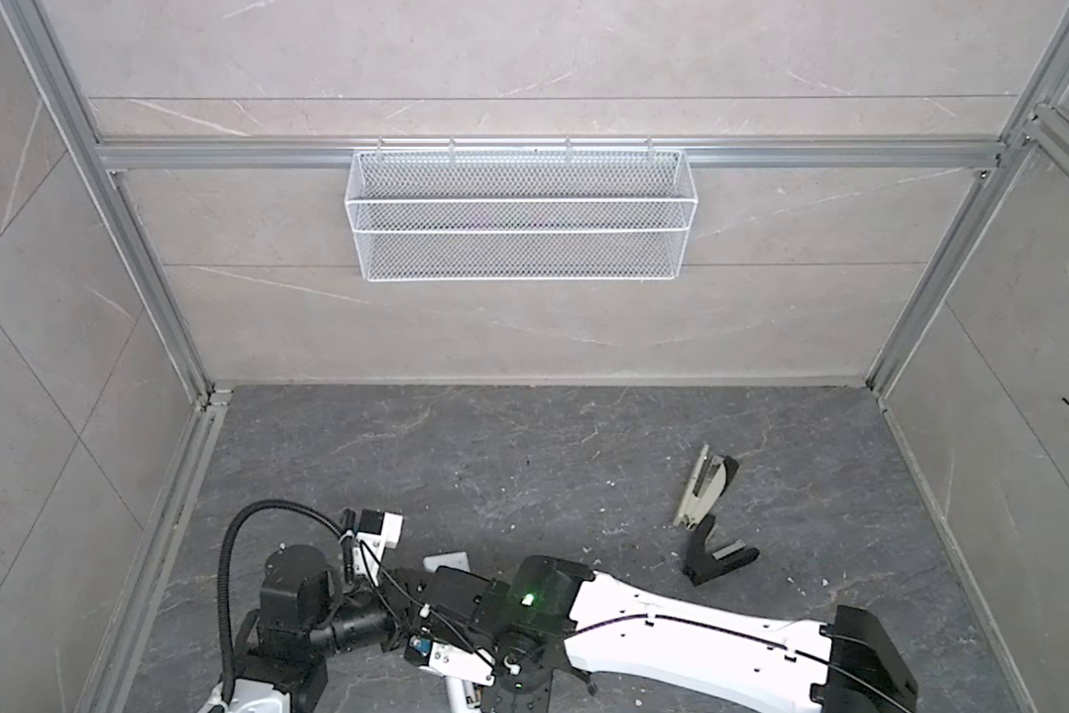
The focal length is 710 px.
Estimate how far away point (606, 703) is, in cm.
88.7
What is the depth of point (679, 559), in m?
1.014
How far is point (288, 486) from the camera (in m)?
1.099
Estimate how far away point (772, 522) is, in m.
1.054
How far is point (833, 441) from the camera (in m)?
1.153
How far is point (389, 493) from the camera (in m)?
1.086
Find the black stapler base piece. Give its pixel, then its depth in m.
(701, 565), 0.987 m
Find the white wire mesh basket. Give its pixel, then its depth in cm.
(395, 236), 100.3 cm
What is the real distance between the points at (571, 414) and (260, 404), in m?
0.526
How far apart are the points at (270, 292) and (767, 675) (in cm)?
93.0
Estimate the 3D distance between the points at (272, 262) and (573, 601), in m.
0.781
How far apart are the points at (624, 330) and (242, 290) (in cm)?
61.9
